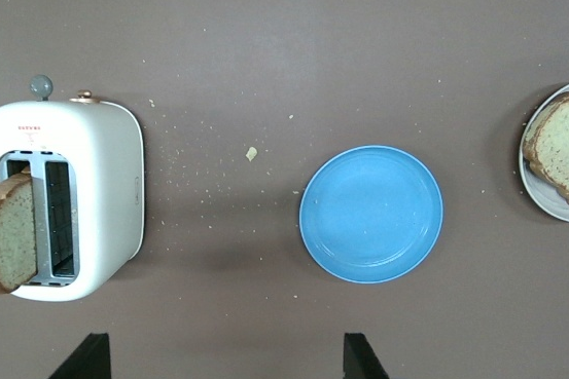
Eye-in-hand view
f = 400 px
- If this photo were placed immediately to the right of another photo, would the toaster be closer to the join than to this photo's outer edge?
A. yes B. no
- A.
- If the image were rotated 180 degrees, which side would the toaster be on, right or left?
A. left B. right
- B.
